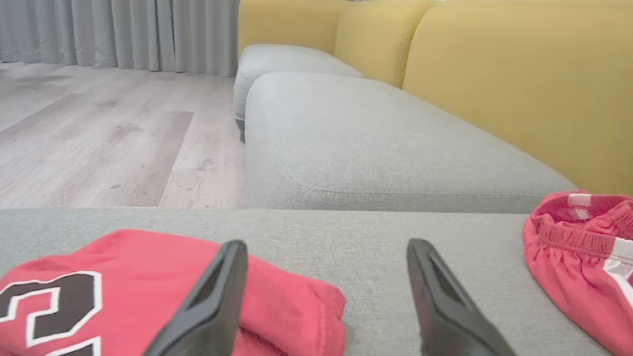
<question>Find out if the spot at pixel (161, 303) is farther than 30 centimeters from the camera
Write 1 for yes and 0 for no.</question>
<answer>0</answer>
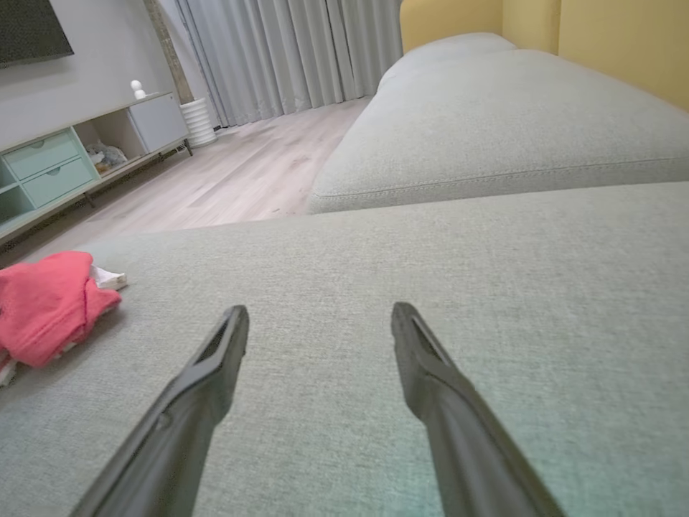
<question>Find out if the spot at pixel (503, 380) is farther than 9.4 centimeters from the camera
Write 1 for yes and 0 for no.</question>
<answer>1</answer>
